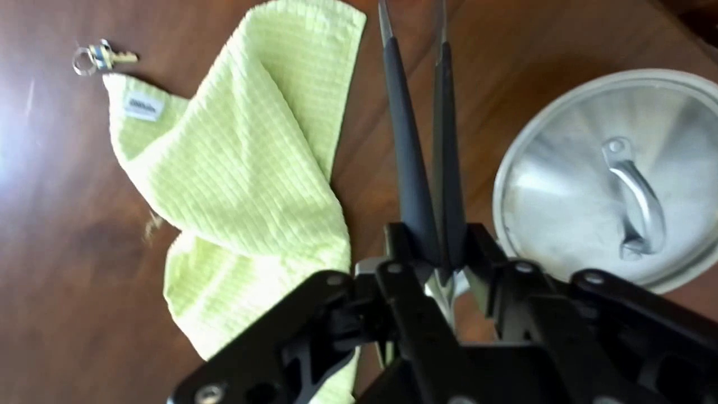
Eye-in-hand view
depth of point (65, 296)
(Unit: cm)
about 56.6 centimeters
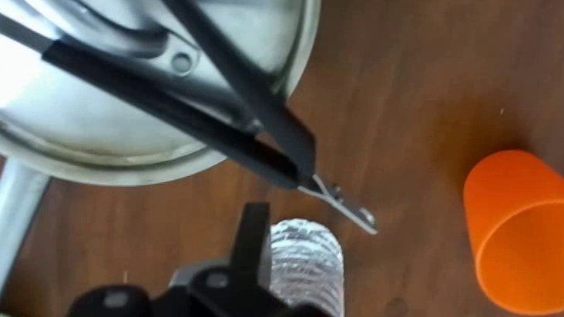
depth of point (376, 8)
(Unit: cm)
about 32.9 centimeters
